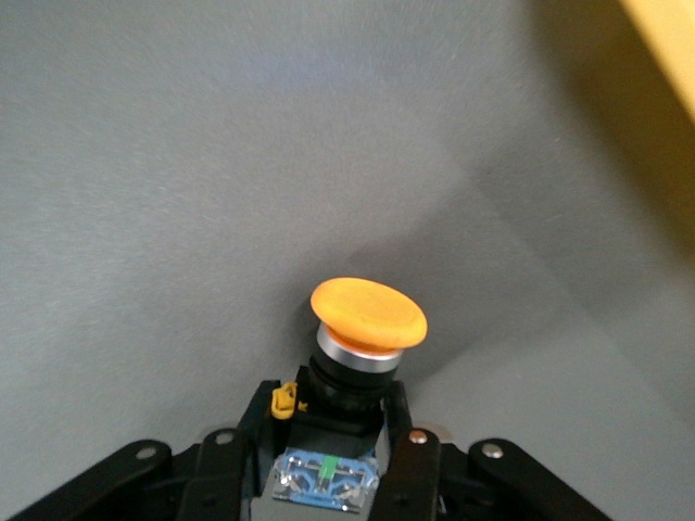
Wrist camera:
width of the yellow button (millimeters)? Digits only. 38
